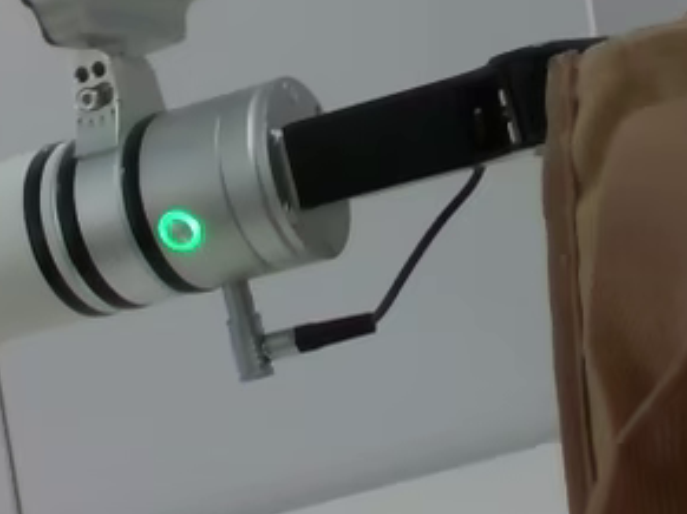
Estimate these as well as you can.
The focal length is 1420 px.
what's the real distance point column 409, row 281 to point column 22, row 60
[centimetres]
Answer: 26 cm
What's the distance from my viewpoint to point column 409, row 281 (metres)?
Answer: 0.88 m
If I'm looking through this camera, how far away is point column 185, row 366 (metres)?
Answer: 0.84 m
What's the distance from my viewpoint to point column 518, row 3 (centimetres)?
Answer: 88 cm
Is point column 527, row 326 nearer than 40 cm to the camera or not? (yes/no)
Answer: no
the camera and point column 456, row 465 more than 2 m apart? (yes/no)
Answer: no
